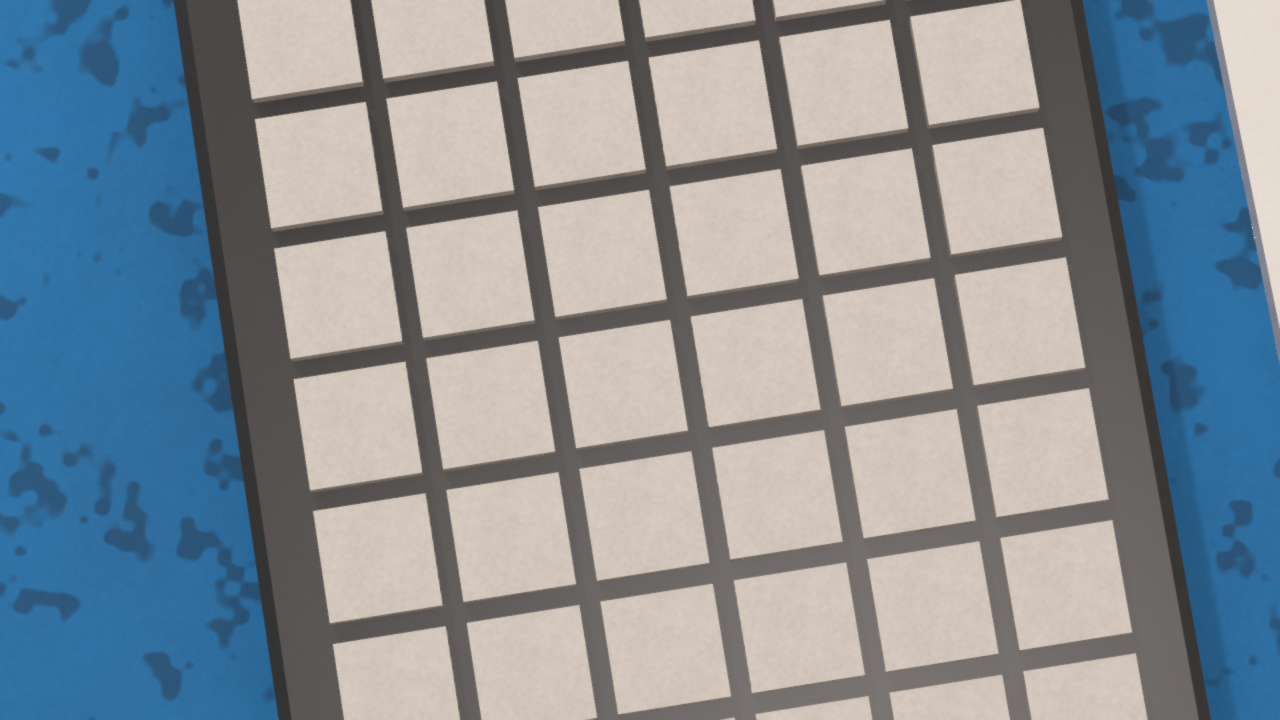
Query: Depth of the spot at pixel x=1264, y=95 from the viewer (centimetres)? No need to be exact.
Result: It's roughly 59 centimeters from the lens.
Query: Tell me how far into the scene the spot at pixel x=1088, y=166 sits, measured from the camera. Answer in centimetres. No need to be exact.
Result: Roughly 58 centimeters from the viewpoint.
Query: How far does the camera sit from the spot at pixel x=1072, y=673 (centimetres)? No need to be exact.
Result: That's 57 centimeters.
